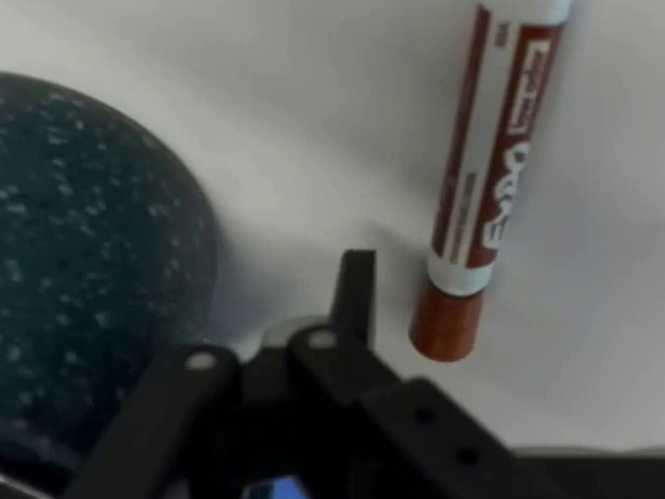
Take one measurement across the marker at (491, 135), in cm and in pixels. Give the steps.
Actual size ~ 1.7 cm
Edge pixels: (455, 125), (529, 146)
Apparent size = sqrt((529 - 455)**2 + (146 - 125)**2) = 77 px
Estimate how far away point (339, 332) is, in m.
0.12
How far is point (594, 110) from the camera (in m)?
0.17
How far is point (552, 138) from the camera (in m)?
0.18
